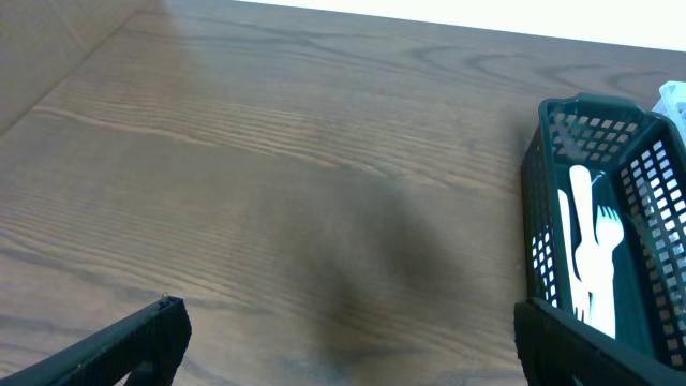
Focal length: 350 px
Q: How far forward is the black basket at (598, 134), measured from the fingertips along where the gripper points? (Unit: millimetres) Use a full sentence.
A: The approach-axis offset between the TCP and the black basket at (598, 134) is 296 millimetres.
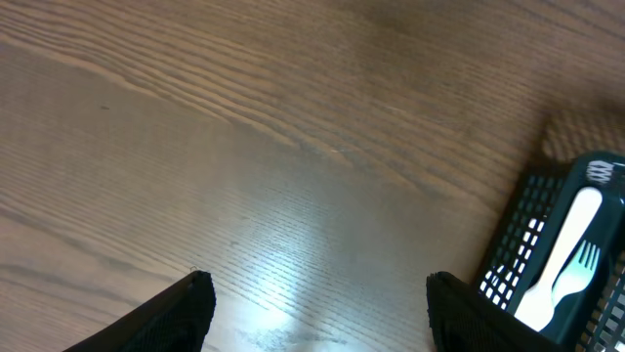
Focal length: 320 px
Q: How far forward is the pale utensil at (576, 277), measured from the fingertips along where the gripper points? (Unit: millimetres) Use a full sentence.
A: The approach-axis offset between the TCP and the pale utensil at (576, 277) is 164 millimetres.
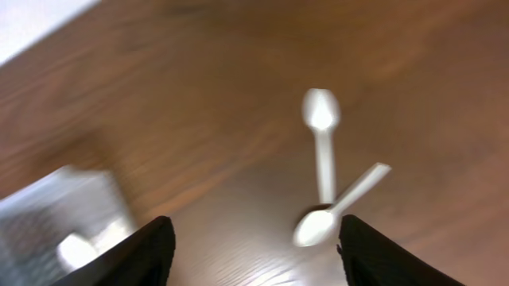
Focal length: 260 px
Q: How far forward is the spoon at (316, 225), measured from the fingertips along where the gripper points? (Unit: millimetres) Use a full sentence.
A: The approach-axis offset between the TCP and the spoon at (316, 225) is 219 millimetres.
